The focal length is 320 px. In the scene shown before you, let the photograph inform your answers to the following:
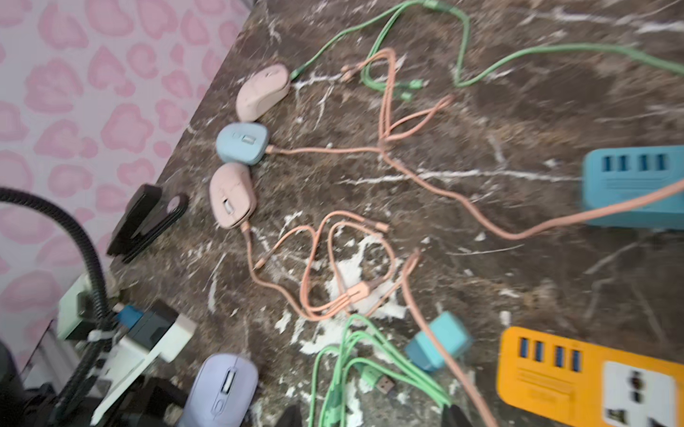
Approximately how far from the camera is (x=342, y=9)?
53.0 cm

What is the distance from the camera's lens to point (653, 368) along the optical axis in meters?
0.182

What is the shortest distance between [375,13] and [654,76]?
36.3 cm

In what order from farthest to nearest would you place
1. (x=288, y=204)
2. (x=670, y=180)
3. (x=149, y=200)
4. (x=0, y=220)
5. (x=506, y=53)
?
(x=0, y=220) → (x=149, y=200) → (x=288, y=204) → (x=506, y=53) → (x=670, y=180)

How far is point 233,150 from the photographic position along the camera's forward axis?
49.5 centimetres

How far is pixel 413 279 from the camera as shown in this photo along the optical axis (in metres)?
0.311

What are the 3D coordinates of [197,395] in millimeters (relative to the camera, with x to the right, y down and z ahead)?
(-145, 173, 346)

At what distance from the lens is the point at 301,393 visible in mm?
333

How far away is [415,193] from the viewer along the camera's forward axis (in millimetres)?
341

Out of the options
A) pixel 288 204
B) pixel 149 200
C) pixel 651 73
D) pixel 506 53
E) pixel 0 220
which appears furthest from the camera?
pixel 0 220

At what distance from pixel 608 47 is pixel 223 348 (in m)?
0.517

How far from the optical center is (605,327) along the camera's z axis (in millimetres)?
222

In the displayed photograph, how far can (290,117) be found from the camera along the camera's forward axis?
0.500 m

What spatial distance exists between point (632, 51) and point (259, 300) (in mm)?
460

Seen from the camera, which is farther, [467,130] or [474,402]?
[467,130]

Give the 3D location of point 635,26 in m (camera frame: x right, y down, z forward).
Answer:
(0.281, -0.167, 0.278)

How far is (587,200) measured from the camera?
0.228 metres

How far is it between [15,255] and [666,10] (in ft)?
3.059

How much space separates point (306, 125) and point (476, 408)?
0.381m

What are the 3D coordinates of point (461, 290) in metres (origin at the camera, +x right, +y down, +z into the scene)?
(0.109, 0.065, 0.284)

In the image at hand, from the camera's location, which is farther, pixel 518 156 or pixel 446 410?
pixel 518 156

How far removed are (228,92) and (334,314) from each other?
18.29 inches

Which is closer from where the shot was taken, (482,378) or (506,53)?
(482,378)
